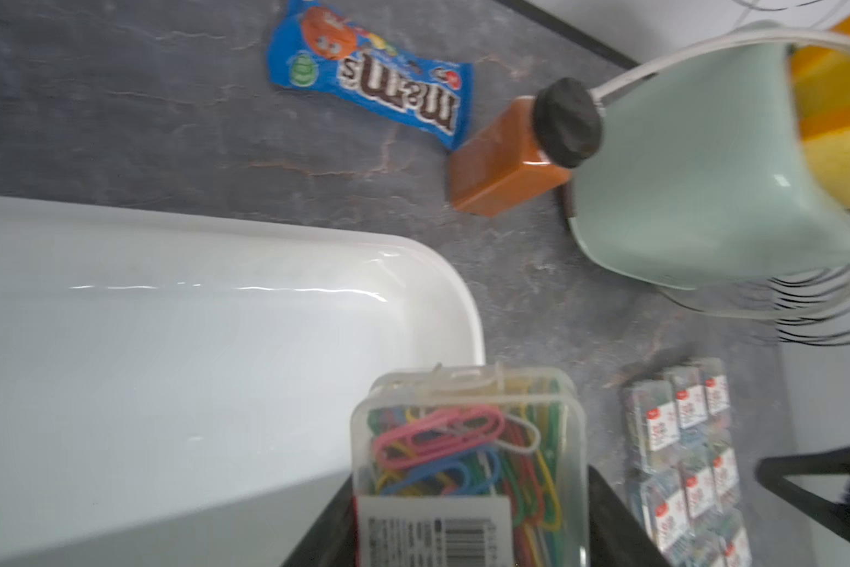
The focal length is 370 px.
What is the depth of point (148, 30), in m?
0.183
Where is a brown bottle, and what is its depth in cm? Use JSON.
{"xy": [517, 159], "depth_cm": 20.6}
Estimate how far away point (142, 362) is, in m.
0.163
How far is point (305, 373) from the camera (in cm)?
20.0
